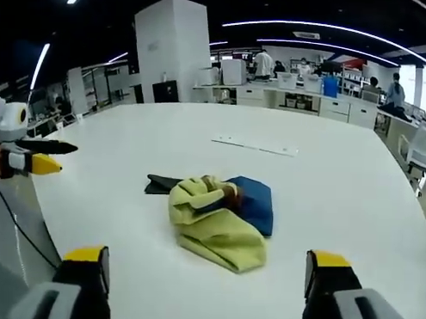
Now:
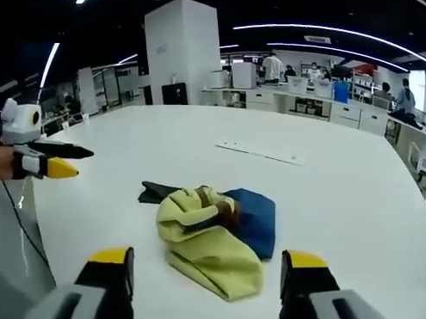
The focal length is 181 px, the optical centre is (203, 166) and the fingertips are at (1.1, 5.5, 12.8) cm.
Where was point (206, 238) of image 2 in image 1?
[213, 220]
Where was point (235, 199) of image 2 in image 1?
[236, 184]
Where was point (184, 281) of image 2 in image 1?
[195, 259]
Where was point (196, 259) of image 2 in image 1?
[205, 238]
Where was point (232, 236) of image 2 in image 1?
[237, 217]
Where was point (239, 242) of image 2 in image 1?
[243, 222]
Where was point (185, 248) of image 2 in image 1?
[195, 229]
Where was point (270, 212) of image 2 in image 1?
[267, 197]
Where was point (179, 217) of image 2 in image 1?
[191, 200]
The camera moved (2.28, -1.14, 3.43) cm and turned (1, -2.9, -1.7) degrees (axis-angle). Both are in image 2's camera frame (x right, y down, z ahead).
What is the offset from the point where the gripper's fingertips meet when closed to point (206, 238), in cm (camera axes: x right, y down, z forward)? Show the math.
Same point in image 1: (213, 220)
Lens distortion: small
Corrected for the turn = (213, 220) rotated by (-1, 2.9, 1.7) degrees = (221, 224)
Parallax in x = 221 − 206 = 15 px
Pixels from centre = 221 − 203 = 18 px
Depth = (focal length × move right − pixels from centre × move ahead) / parallax = (181 × 2.28 − 18 × 3.43) / 15 = (412.68 − 61.74) / 15 = 350.94 / 15 = 23.4 cm
Right of the camera ≈ 0.5 cm
Down from the camera ≈ 9.8 cm
Offset = (right, down, depth) − fingertips = (0.5, 9.8, 23.4) − (1.1, 5.5, 12.8) = (-0.6, 4.3, 10.6) cm
Would closing now pinch that exact spot? no
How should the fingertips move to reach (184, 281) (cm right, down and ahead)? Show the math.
Same point in image 1: (195, 259)
Lens distortion: too large to triangulate
Depth ≈ 20.4 cm
Right of the camera ≈ -2.5 cm
Down from the camera ≈ 15.2 cm
Offset = (right, down, depth) − fingertips = (-2.5, 15.2, 20.4) − (1.1, 5.5, 12.8) = (-3.6, 9.7, 7.6) cm
Would closing now pinch that exact spot? no
